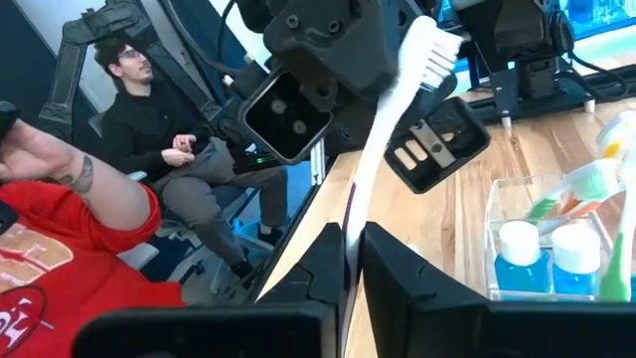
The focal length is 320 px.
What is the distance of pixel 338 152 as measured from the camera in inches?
25.62

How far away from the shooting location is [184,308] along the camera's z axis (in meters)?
0.035

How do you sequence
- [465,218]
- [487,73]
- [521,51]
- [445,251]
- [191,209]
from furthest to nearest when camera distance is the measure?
[191,209], [487,73], [521,51], [465,218], [445,251]

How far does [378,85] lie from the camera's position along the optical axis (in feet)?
0.341

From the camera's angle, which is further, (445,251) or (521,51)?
(521,51)

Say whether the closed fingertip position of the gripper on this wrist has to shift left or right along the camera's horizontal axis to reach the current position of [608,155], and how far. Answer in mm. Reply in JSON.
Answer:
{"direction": "right", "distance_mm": 130}

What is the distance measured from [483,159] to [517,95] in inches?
6.26

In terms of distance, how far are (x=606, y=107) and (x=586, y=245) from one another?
389mm

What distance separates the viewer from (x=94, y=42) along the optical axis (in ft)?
1.817

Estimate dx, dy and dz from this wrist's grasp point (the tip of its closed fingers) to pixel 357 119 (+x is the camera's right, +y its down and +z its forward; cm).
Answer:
(0.7, -5.0, 6.1)

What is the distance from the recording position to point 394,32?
0.111 metres

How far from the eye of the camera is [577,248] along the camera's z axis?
18.2 cm

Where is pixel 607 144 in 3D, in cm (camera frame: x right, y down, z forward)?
(13.9, -1.7, 15.6)

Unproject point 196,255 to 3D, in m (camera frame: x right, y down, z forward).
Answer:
(-0.823, 0.489, 2.057)

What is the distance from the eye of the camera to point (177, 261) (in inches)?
78.18

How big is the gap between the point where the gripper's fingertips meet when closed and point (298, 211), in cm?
42.2

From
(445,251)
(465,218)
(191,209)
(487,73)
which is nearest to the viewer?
(445,251)

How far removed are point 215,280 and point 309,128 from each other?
1751mm

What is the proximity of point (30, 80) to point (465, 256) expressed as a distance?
1.815 meters

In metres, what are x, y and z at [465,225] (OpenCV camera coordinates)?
(0.161, 0.053, 0.365)

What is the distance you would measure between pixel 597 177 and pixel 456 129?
0.235ft

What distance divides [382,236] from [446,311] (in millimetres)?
46

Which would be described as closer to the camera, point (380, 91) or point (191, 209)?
point (380, 91)

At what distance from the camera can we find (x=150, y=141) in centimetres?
152.7

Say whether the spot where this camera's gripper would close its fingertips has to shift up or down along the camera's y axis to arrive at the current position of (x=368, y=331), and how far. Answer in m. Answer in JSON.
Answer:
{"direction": "down", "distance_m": 0.123}

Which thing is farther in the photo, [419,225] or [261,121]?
[419,225]

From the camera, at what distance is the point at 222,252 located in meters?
1.478
